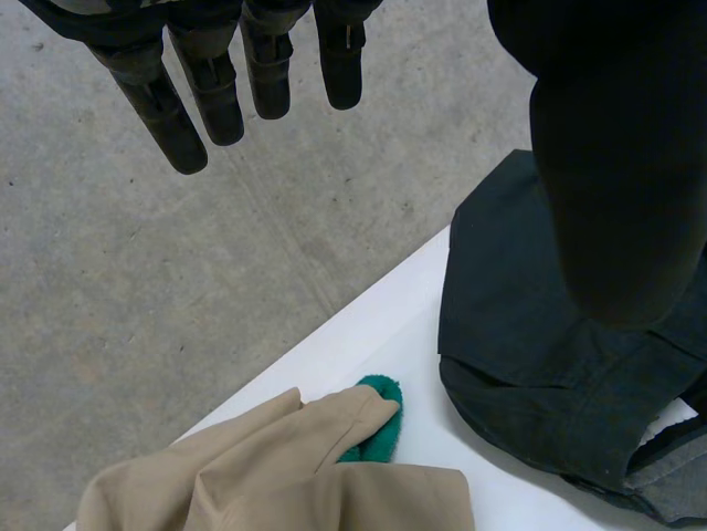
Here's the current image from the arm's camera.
- camera to the navy garment at x=519, y=366 distance pls
Measure in m. Reply in plain English. Not visible? Then just say can't see it.
- About 0.30 m.
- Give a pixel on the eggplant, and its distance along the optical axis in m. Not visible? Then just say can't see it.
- can't see it
- For the log: distance between the spot at x=500, y=116 and the green cloth at x=381, y=440? Measure in m. Reply in plain English. Not visible? Then just say can't see it.
- Just about 0.71 m.
